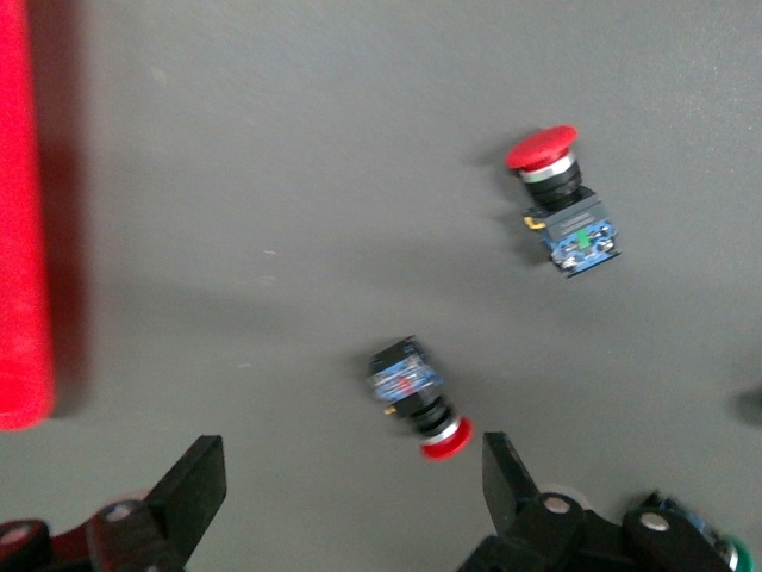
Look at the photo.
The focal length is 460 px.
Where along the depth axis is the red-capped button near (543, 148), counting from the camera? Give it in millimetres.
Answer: Approximately 235 mm.
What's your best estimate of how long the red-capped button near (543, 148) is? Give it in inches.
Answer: Approximately 1.5 in.
